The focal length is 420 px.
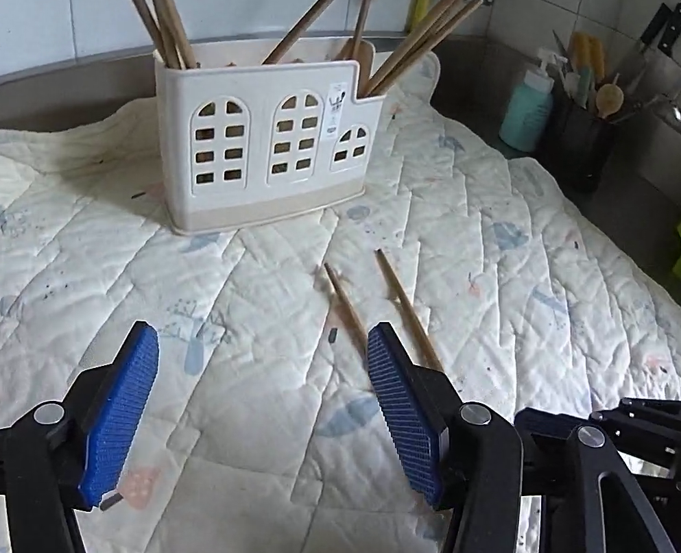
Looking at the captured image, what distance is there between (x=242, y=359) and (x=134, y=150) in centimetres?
26.2

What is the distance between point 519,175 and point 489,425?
48.5 centimetres

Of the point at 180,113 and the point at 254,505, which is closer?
the point at 254,505

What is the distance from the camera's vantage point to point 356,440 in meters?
0.241

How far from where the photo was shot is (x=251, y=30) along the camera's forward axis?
1.329 ft

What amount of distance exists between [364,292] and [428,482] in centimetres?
25.1

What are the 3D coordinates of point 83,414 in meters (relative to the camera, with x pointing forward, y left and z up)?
(0.070, 0.050, -0.030)

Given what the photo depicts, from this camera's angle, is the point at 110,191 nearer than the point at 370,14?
Yes

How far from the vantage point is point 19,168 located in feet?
1.014

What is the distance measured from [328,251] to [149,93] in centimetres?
23.9

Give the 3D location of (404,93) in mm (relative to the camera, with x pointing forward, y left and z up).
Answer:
(567, -101, 259)

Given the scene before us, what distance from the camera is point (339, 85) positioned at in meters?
0.303

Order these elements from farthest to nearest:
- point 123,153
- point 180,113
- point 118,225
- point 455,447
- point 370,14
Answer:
point 370,14 → point 123,153 → point 118,225 → point 180,113 → point 455,447

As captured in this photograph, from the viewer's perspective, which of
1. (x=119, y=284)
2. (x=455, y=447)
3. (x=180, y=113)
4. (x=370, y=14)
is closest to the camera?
(x=455, y=447)

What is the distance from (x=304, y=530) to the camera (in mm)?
198

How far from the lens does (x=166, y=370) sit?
24.5cm

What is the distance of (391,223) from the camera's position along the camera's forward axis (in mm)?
392

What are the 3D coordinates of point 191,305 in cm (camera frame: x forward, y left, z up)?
(28.3, 10.3, -2.2)

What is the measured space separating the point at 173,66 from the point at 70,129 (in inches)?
6.01

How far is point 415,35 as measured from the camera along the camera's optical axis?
297 mm

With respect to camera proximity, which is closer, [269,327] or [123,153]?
[269,327]

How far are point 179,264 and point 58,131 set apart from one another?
17.3cm

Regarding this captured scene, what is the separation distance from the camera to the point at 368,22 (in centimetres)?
48.8
